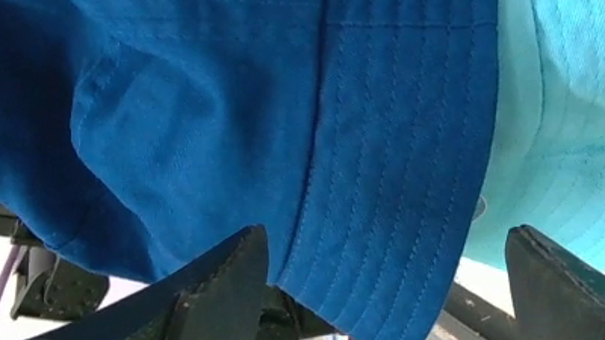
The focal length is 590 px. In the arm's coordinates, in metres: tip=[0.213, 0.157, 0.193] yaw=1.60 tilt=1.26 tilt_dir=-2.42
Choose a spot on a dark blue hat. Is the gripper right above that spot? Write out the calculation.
Dark blue hat: at (168, 52)
Going straight down, the gripper lands at: (475, 214)
Offset right in the picture ≈ -0.031 m
Offset up in the picture ≈ 0.043 m
Picture right, in the arm's axes = (cos(yaw), sin(yaw)) = (cos(1.60), sin(1.60)) = (-0.029, 1.000)
Picture up, in the arm's axes = (-sin(yaw), cos(yaw)) = (-1.000, -0.029)
Move = offset right × picture right + offset up × picture up = -0.031 × (-0.029, 1.000) + 0.043 × (-1.000, -0.029) = (-0.042, -0.032) m
Target = tip + move = (0.213, 0.157) + (-0.042, -0.032) = (0.171, 0.125) m
Length of the move = √((-0.042)² + (-0.032)²) = 0.053 m
Lined up (within 0.02 m)? 0.053 ≥ 0.02, so no
